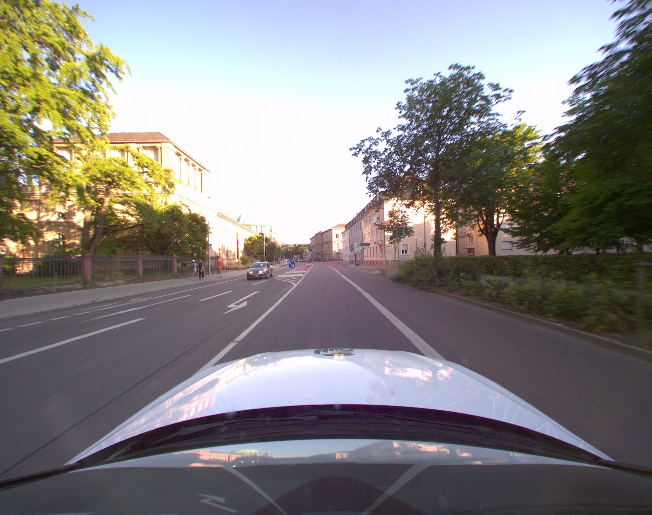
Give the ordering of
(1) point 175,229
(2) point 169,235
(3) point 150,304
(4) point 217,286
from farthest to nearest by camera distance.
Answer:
(2) point 169,235 > (1) point 175,229 > (4) point 217,286 > (3) point 150,304

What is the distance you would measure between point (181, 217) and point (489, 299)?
2260cm

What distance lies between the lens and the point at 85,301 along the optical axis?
10.7 meters

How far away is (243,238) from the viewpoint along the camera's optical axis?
61.4 metres

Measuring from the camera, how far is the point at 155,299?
37.2ft

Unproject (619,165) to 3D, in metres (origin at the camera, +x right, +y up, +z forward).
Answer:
(5.93, 1.83, 5.00)

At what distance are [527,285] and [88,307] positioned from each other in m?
15.9

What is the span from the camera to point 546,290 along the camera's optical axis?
20.8ft

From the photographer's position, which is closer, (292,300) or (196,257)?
(292,300)

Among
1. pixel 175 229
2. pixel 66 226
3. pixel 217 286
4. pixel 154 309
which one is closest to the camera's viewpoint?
pixel 154 309

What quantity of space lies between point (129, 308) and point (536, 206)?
25660 mm

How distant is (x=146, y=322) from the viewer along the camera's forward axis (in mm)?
6554

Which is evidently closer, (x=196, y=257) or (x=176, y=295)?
(x=176, y=295)

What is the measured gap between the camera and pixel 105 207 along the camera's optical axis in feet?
59.0

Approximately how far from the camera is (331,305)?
7887mm

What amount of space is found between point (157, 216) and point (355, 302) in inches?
694

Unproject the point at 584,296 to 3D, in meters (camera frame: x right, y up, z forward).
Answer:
(5.53, -0.87, 5.31)

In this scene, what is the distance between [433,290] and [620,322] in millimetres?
6144

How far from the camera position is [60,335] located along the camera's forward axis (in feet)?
18.5

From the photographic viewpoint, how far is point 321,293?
10.8 m

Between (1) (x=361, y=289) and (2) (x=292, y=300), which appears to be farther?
(1) (x=361, y=289)

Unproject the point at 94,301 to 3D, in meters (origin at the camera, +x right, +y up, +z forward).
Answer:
(-10.47, -1.97, 10.81)

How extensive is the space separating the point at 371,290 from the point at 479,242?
4162 centimetres
